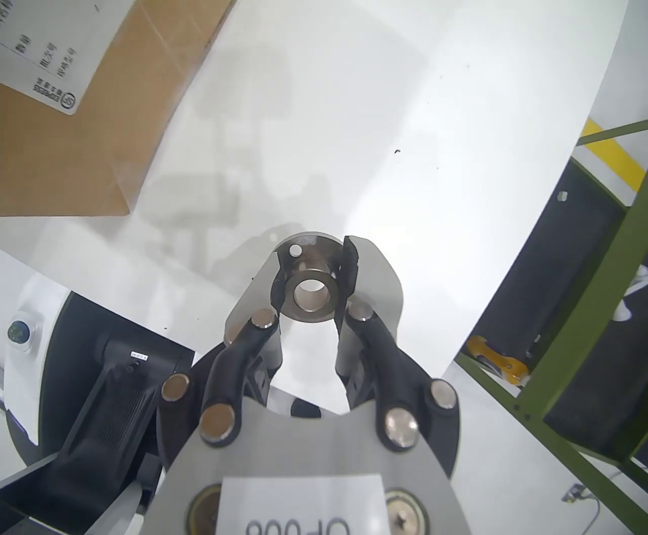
<question>What is the depth value of the surface at (357, 81) in cm?</question>
<answer>around 17.0 centimetres</answer>
<question>How far into the scene is the surface at (440, 75), counting from the camera in cm?</question>
<answer>around 16.9 centimetres</answer>
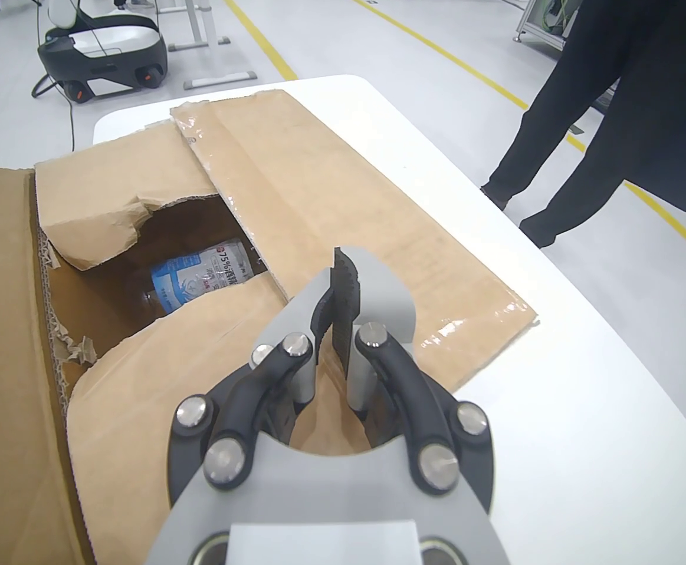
<question>What is the depth value of the surface at (121, 116) in cm?</question>
<answer>around 51.4 centimetres</answer>
<question>How far into the scene is the surface at (83, 445), counting from the camera in cm?</question>
<answer>around 11.1 centimetres</answer>
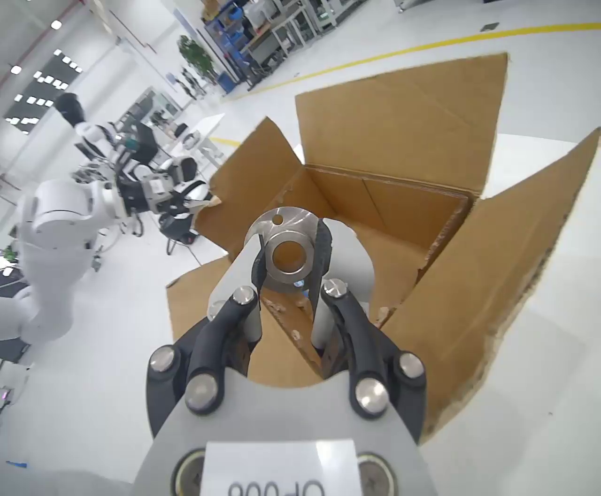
<question>What is the depth value of the surface at (139, 352) in cm?</question>
<answer>around 186.8 centimetres</answer>
<question>How far into the scene is the surface at (417, 175), counting from the camera in cm?</question>
<answer>around 25.6 centimetres</answer>
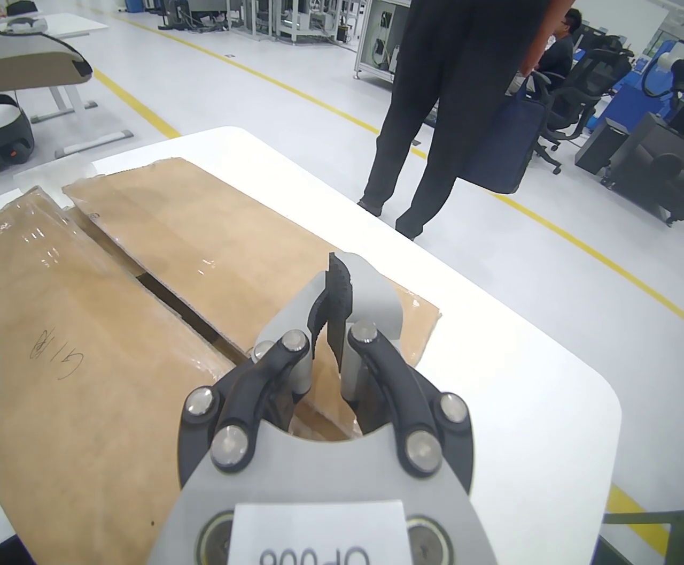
<question>What is the depth value of the surface at (396, 249) in cm?</question>
<answer>around 46.3 centimetres</answer>
<question>How far into the scene is the surface at (94, 219), counting from the camera in cm?</question>
<answer>around 19.5 centimetres</answer>
